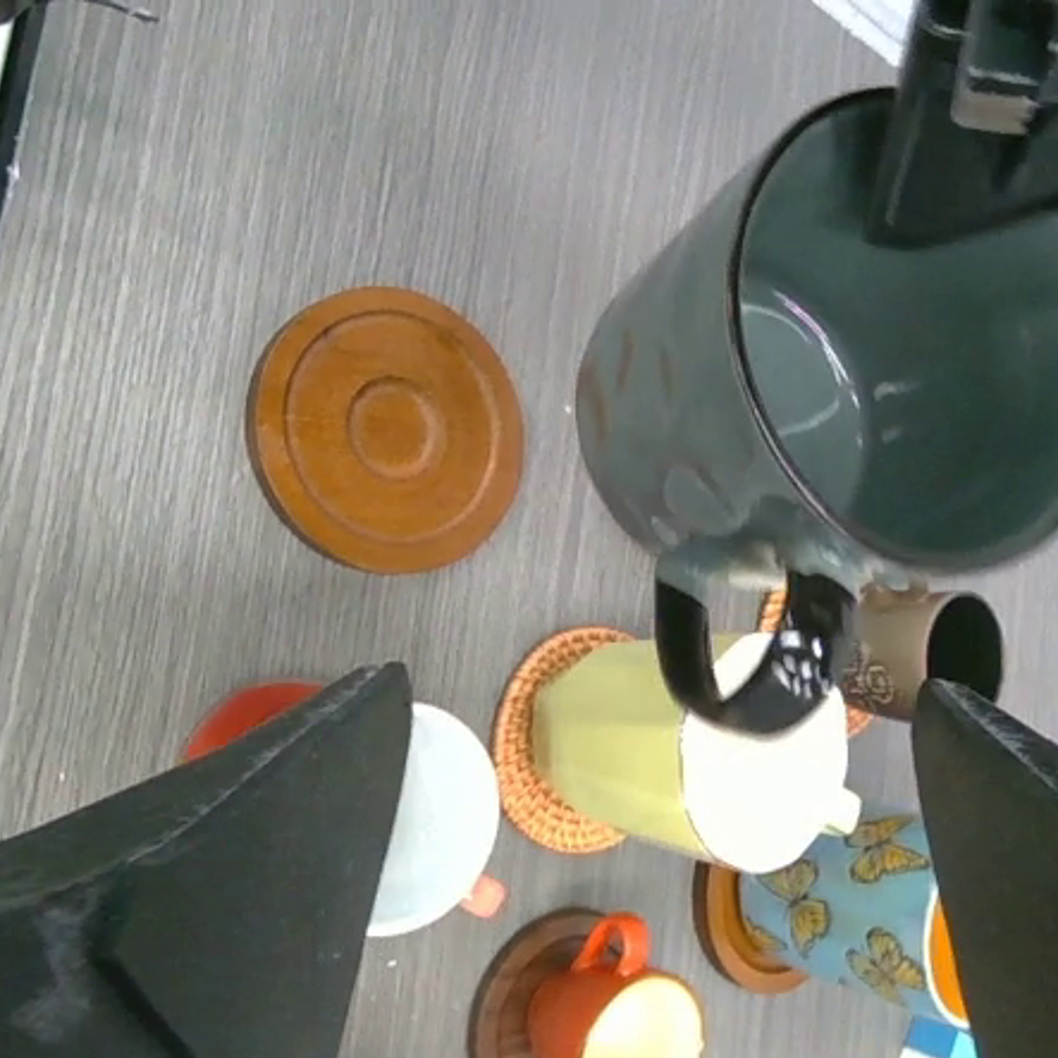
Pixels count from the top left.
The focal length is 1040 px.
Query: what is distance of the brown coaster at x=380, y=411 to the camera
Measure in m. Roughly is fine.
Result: 0.39 m.
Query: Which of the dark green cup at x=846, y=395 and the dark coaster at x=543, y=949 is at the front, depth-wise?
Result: The dark green cup.
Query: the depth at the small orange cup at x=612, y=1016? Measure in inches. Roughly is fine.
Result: 15 in.
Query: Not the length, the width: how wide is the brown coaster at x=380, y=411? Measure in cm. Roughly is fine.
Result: 11 cm.
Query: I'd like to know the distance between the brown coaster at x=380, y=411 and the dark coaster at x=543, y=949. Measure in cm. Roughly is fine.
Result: 23 cm.
